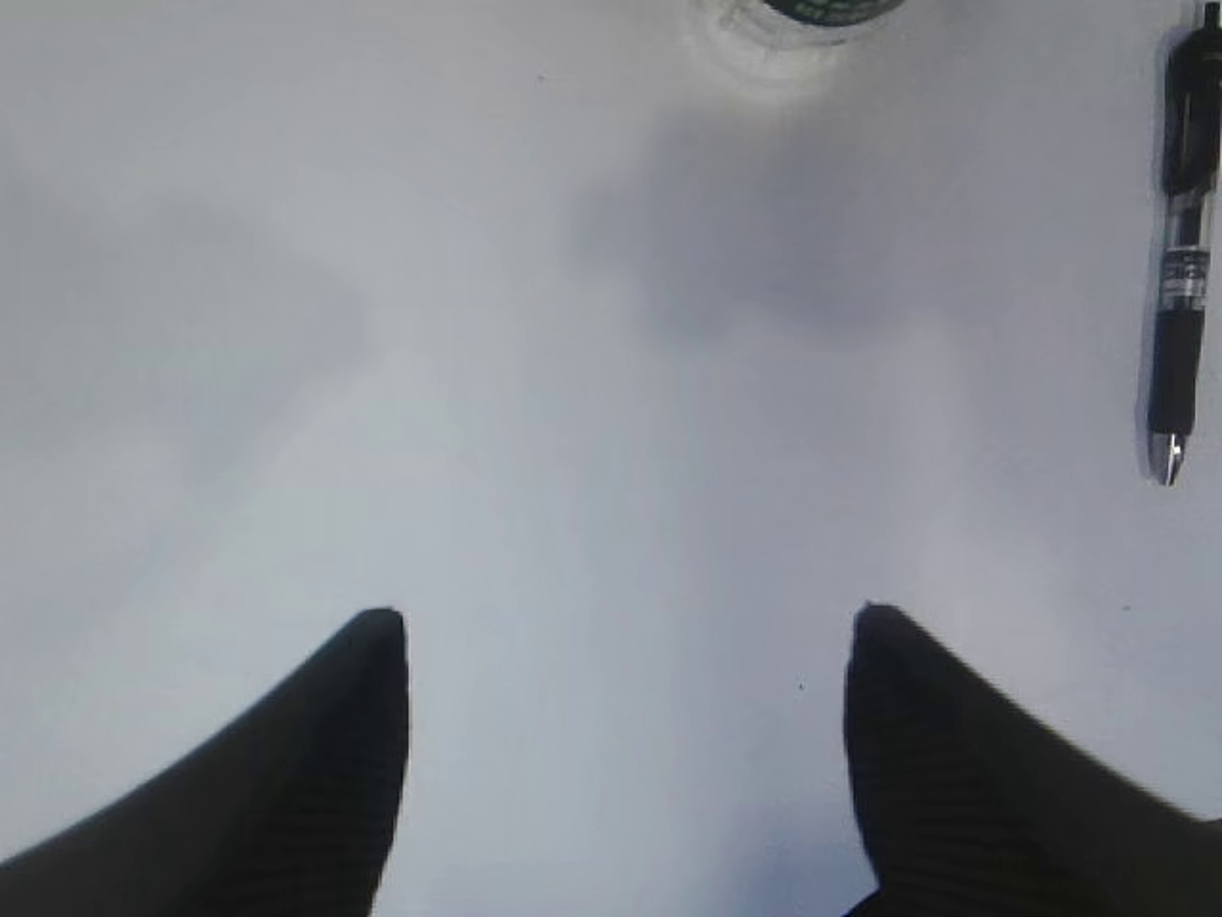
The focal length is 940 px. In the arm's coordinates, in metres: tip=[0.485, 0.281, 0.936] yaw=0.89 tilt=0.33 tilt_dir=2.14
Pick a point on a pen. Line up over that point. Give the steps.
Pen: pixel (1184, 251)
Spot straight below the gripper: (564, 504)
Offset right in the picture ~ 0.189 m
Offset up in the picture ~ 0.078 m
Picture right, in the arm's axes = (cos(yaw), sin(yaw)) = (cos(0.89), sin(0.89)) = (0.629, 0.777)
Picture up, in the arm's axes = (-sin(yaw), cos(yaw)) = (-0.777, 0.629)
Move = offset right * picture right + offset up * picture up = 0.189 * (0.629, 0.777) + 0.078 * (-0.777, 0.629) = (0.058, 0.196) m
New position = tip + move = (0.485, 0.281) + (0.058, 0.196) = (0.543, 0.477) m
Length of the move = sqrt(0.058**2 + 0.196**2) = 0.204 m
Lined up already (within 0.02 m)? 0.204 >= 0.02, so no
